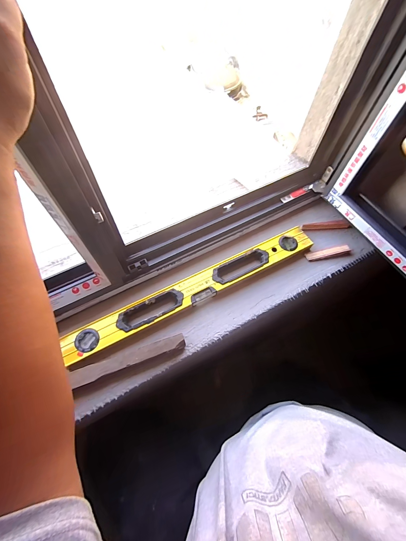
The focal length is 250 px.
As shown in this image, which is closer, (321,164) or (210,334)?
(210,334)

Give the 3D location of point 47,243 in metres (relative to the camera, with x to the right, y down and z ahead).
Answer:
(-0.374, -0.065, 0.611)

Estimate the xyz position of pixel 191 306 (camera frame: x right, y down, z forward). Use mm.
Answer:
(-23, 75, 537)

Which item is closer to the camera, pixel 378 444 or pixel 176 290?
pixel 378 444

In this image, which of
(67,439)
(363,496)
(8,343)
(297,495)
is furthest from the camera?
(297,495)

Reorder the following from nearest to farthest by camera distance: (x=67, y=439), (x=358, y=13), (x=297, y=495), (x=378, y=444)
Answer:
(x=67, y=439) < (x=297, y=495) < (x=378, y=444) < (x=358, y=13)

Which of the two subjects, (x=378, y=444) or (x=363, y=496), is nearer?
(x=363, y=496)

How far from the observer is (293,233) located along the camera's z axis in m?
0.609

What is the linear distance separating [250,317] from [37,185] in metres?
0.425

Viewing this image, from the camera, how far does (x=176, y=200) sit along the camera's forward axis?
2.243ft

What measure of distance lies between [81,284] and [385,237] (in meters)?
0.610

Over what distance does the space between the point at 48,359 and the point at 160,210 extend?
52.1 centimetres

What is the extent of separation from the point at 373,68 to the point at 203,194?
1.375ft

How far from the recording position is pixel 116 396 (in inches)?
18.18

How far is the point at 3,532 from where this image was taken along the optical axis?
0.144 meters

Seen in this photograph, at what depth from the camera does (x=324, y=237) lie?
0.621 m

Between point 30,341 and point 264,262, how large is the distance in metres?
0.478

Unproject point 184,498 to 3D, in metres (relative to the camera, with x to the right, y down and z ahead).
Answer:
(-0.033, 0.406, 0.454)

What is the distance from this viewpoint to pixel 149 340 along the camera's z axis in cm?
49.9

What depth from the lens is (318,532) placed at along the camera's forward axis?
245mm

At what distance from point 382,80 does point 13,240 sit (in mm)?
642

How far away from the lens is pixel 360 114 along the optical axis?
52.4cm

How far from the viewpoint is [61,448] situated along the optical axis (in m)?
0.188
